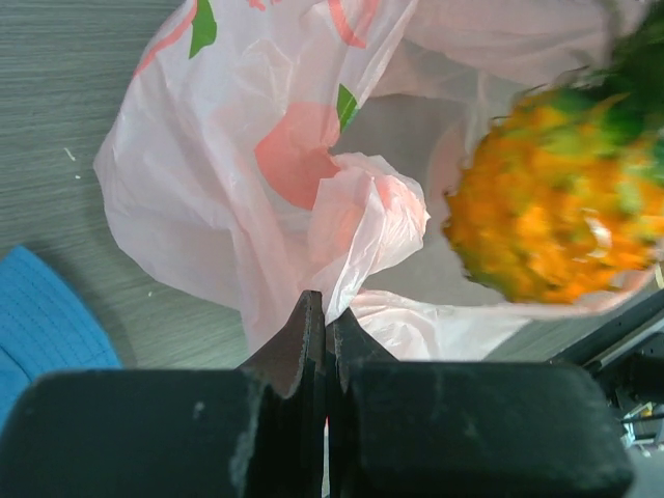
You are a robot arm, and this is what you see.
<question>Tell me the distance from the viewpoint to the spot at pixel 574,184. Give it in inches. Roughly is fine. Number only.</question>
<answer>7</answer>
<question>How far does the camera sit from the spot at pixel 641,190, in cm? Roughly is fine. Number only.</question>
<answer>16</answer>
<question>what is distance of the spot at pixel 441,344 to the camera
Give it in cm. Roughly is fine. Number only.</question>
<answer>19</answer>
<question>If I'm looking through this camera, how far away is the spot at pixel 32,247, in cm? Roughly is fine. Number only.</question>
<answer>28</answer>
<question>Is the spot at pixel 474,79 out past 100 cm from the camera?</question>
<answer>no</answer>
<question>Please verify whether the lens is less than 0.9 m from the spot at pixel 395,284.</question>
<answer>yes</answer>
